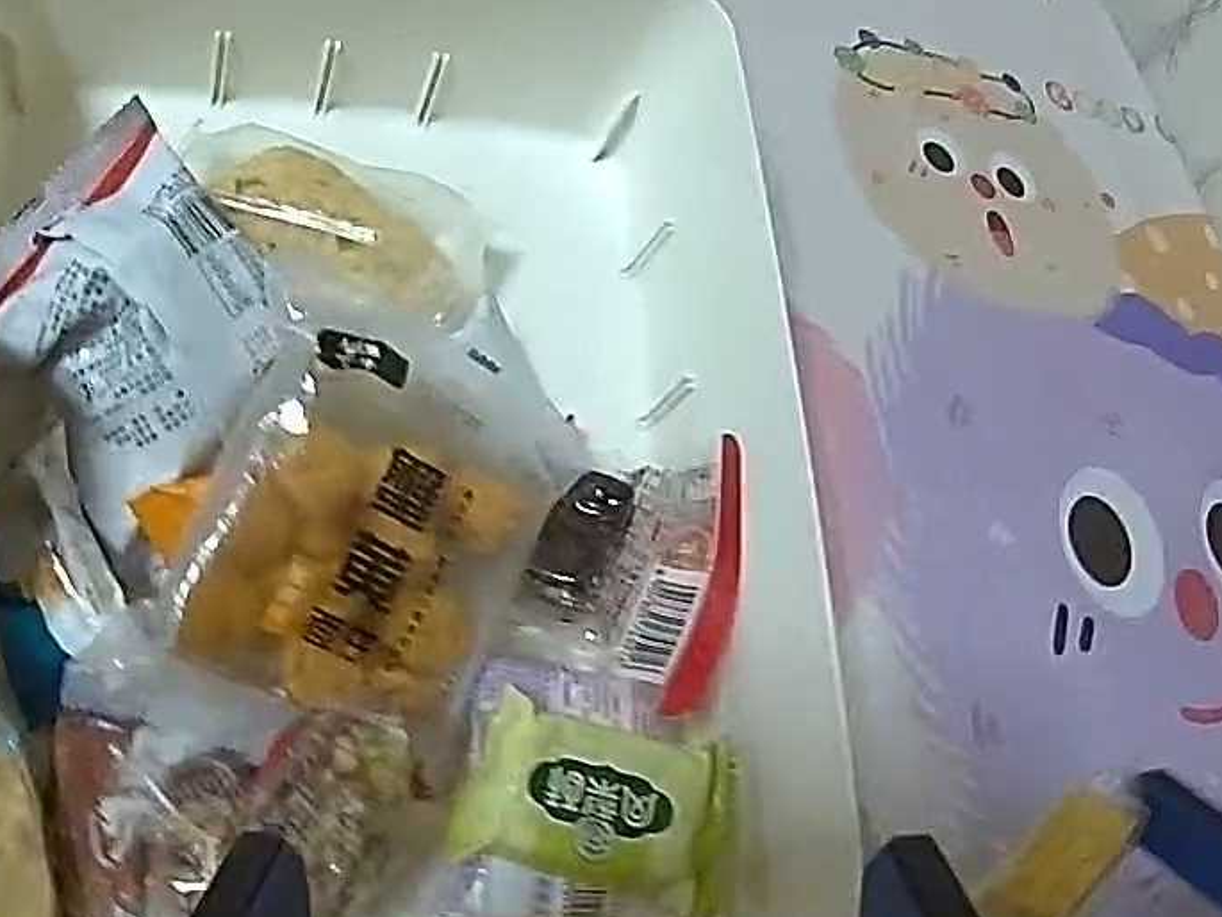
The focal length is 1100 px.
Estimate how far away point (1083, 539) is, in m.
0.43
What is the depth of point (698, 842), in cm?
27.2
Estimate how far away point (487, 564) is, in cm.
28.7
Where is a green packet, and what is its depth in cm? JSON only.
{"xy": [573, 800], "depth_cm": 26.4}
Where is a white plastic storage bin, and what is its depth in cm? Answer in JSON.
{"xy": [582, 99], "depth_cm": 37.4}
